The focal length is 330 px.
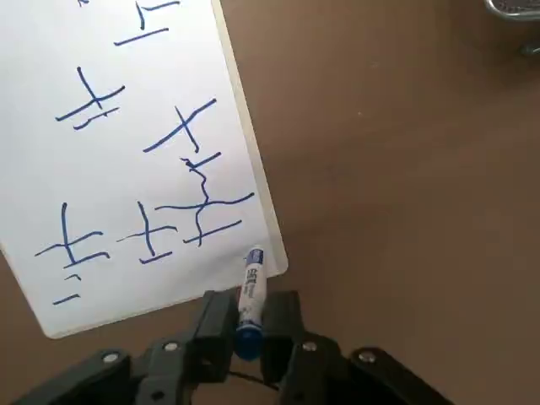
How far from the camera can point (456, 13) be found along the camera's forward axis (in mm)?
264

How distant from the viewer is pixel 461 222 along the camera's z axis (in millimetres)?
309

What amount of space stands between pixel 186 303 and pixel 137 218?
0.291ft

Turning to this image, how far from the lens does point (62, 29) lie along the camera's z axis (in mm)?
232

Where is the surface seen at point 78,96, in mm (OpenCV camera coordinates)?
(-146, -83, 244)

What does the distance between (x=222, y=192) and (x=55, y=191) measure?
13.2 centimetres

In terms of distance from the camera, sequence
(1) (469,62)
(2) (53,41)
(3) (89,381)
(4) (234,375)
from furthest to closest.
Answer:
(4) (234,375) → (1) (469,62) → (2) (53,41) → (3) (89,381)

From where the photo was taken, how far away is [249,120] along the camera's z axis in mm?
264

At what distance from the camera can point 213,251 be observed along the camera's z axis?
28.6 cm

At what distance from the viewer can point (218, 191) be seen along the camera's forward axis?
274mm

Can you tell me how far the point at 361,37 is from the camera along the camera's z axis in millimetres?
259

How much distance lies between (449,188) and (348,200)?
96 millimetres

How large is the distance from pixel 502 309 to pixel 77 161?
42.8 centimetres

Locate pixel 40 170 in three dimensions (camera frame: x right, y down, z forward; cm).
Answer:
(-18.1, -2.8, 25.3)

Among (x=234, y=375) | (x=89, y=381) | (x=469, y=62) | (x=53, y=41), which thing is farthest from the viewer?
(x=234, y=375)

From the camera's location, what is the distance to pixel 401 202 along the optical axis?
0.297m

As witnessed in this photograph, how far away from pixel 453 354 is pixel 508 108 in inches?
9.99

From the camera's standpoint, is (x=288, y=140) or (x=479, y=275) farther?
(x=479, y=275)

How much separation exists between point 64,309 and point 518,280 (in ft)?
1.437

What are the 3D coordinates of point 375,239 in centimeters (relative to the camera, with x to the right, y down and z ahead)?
(9.6, 3.1, 30.3)

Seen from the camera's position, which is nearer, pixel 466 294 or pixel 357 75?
pixel 357 75

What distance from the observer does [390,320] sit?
32.6 centimetres
